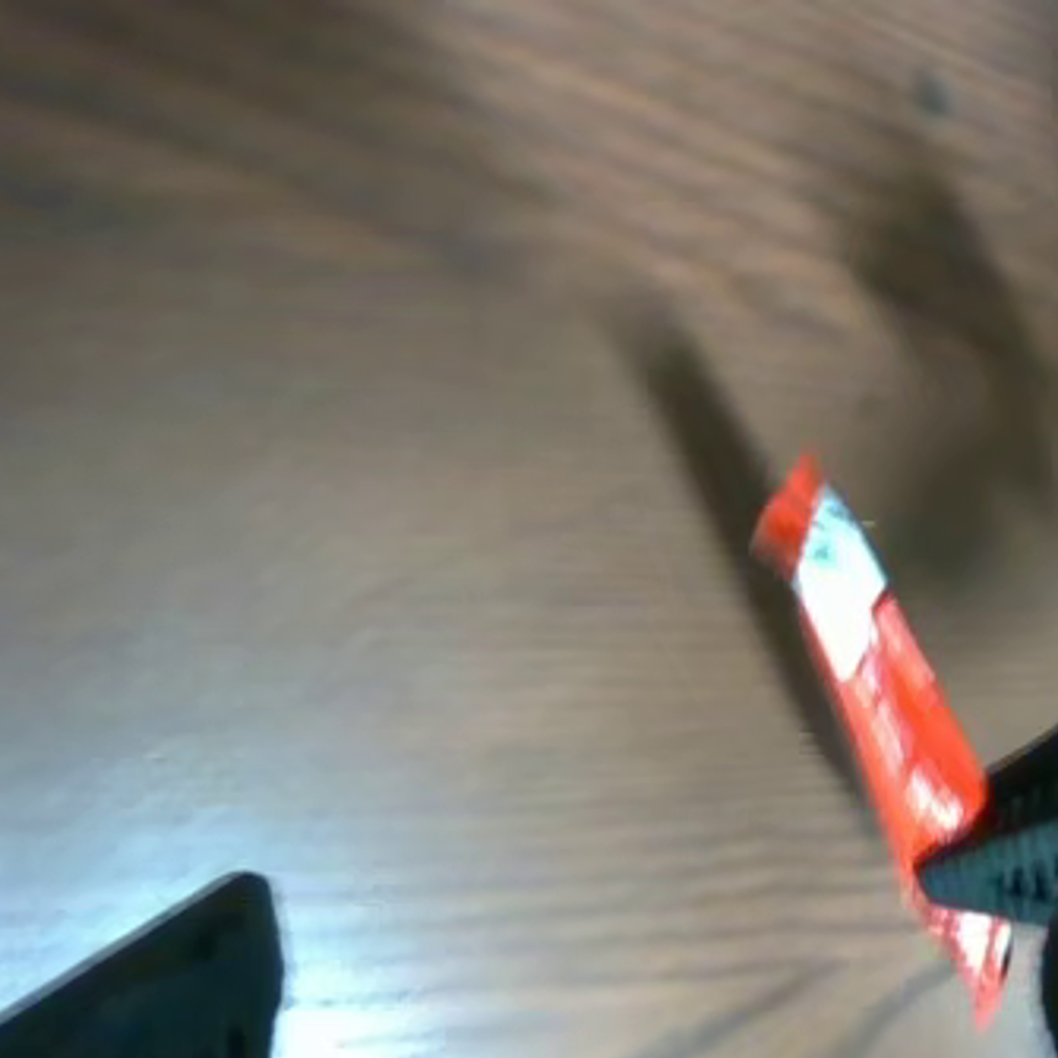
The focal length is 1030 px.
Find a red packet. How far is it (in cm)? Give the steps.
Location: (917, 759)
Edges: (857, 755), (952, 714)
Size in the image = √((952 − 857)² + (755 − 714)²) = 103 px
Physical size ≈ 2.3 cm
Depth = focal length × physical size ÷ size in the image = 1030 × 2.3 ÷ 103 = 23.0 cm
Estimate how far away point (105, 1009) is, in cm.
6.9
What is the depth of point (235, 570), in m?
0.216
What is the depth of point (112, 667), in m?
0.205
